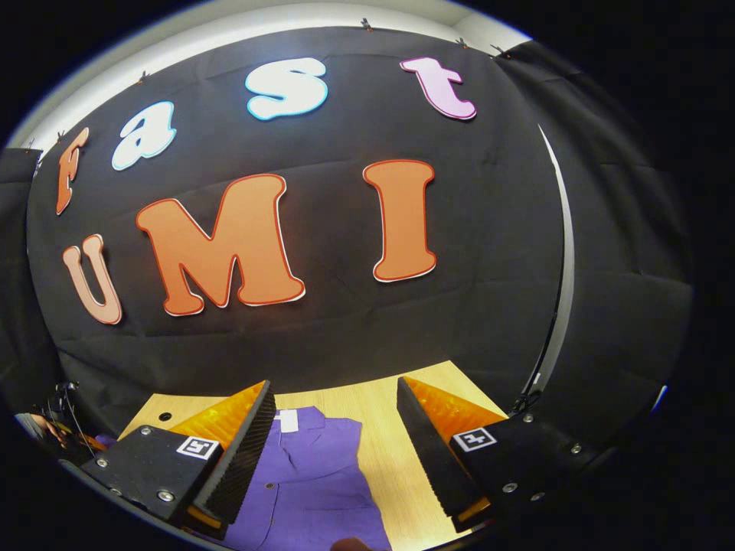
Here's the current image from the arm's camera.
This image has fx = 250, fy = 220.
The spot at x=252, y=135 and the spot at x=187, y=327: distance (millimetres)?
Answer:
536 millimetres
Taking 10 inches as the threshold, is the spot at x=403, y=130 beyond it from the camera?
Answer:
Yes
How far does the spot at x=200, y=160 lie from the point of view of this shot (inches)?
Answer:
14.8 inches
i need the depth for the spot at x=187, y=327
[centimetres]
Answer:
48.0 centimetres
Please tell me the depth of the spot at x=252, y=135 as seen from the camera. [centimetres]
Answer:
39.0 centimetres
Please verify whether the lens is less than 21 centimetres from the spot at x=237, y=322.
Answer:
No
